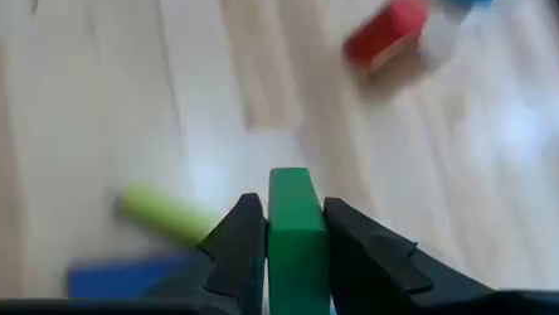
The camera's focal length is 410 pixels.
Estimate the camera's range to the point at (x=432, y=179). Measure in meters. about 0.334 meters
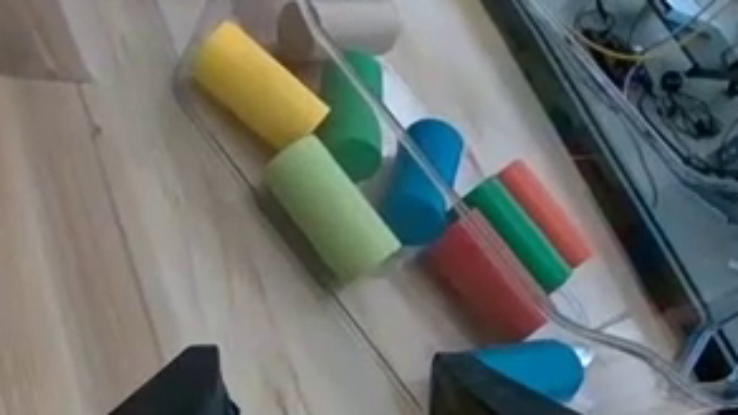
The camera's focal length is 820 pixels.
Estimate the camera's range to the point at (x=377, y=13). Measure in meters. about 0.436 meters
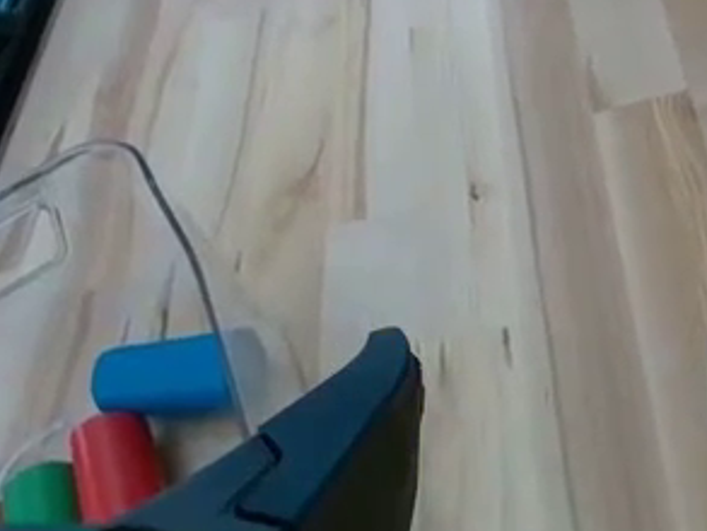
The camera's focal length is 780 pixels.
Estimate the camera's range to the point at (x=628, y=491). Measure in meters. about 0.253 meters
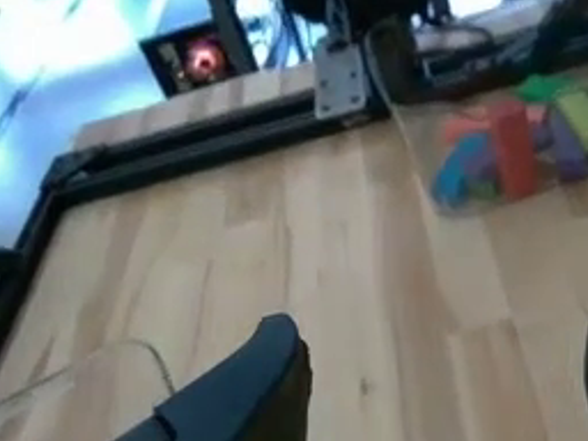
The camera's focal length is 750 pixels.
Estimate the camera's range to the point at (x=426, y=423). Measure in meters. about 0.434 meters
